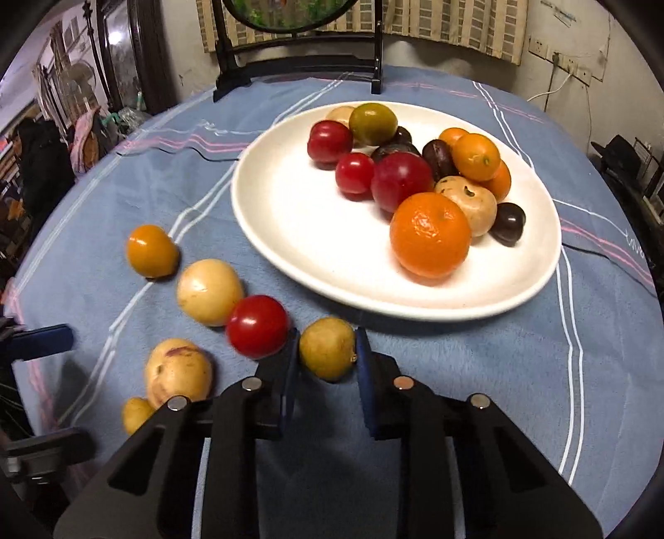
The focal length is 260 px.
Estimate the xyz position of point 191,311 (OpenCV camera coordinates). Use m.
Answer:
(-0.072, 0.021, 0.119)

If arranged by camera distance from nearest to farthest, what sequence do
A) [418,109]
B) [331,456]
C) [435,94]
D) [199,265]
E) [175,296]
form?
1. [331,456]
2. [199,265]
3. [175,296]
4. [418,109]
5. [435,94]

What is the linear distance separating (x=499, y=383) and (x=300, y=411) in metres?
0.104

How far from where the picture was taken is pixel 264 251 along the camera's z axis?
0.123 metres

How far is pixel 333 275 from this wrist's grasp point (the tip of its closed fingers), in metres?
0.037

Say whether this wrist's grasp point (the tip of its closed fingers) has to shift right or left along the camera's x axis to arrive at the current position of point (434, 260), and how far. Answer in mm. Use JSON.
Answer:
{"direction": "right", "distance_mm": 52}

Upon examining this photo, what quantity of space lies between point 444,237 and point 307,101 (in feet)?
1.123

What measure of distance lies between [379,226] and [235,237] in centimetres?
10.3

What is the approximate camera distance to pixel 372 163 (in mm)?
163

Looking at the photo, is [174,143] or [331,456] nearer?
[331,456]

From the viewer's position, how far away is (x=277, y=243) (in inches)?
5.62

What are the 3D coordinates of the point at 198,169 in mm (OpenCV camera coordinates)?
(-141, -110, 234)

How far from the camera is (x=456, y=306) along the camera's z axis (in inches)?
4.32

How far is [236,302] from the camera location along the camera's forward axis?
126 mm

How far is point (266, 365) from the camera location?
0.090 meters

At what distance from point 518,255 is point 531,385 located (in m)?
0.089

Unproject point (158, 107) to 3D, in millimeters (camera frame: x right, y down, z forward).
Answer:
(-1034, -997, 1047)

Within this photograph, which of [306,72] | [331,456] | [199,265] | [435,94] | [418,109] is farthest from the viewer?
[306,72]

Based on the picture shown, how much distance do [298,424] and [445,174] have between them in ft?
0.593

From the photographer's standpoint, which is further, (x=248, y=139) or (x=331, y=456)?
(x=248, y=139)

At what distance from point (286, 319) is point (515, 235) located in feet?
0.519

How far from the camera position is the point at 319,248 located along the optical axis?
0.159 meters

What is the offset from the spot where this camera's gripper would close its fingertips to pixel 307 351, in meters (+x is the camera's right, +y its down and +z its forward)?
(-0.010, -0.001, -0.021)

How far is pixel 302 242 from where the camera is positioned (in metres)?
0.161

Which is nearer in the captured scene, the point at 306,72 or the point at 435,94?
the point at 435,94

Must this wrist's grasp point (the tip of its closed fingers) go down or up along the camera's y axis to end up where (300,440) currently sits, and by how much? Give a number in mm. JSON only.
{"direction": "down", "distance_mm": 42}

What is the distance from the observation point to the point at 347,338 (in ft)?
0.357
